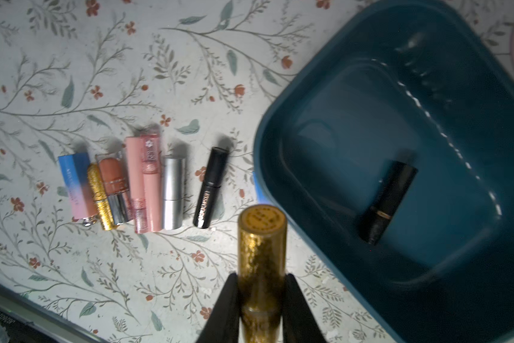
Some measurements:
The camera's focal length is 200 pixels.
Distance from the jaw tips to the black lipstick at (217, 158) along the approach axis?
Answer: Roughly 12.5 cm.
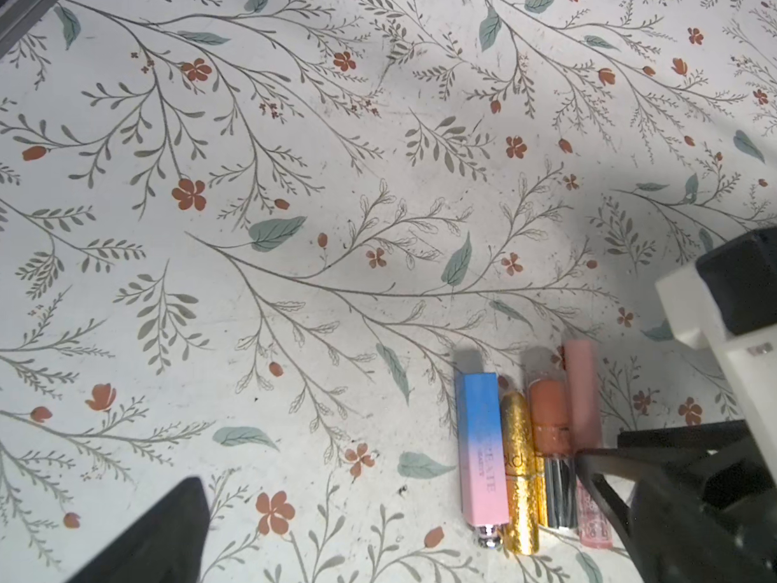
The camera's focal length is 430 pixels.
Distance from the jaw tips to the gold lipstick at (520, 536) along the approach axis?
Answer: Roughly 7.4 cm.
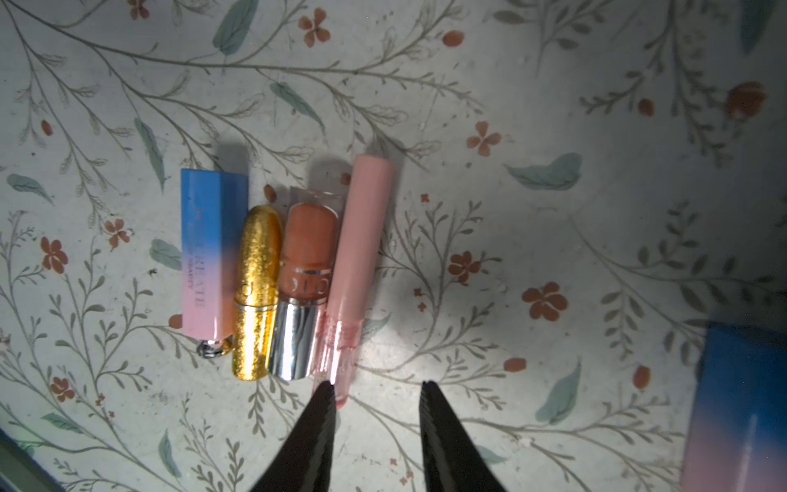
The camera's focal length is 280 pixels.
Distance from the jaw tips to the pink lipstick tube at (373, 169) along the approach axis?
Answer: Roughly 4.4 cm.
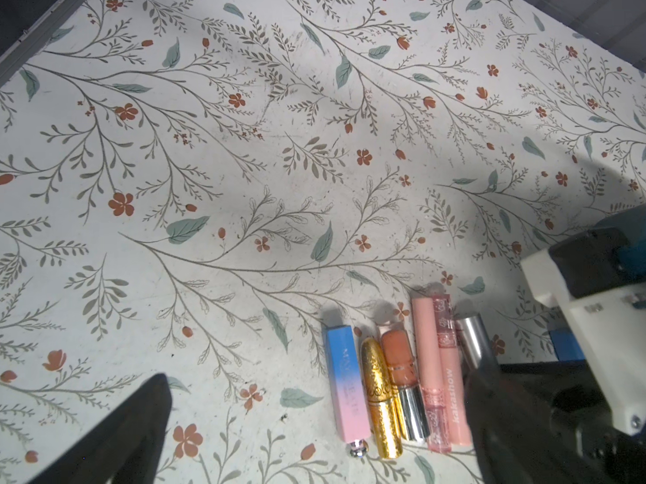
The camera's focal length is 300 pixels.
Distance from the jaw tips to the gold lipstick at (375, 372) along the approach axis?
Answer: Roughly 8.5 cm.
